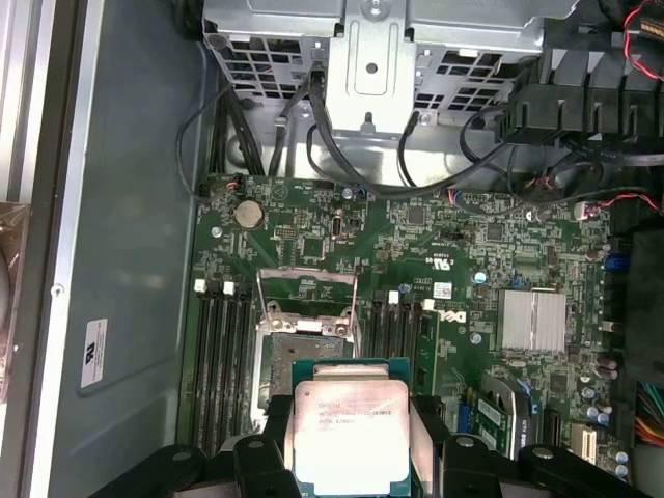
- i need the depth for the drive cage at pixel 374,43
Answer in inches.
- 8.9 in
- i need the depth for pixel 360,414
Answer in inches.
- 5.9 in
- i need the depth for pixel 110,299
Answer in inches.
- 7.9 in
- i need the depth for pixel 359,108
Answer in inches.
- 8.9 in
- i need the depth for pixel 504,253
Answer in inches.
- 11.8 in
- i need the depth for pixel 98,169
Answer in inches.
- 6.7 in
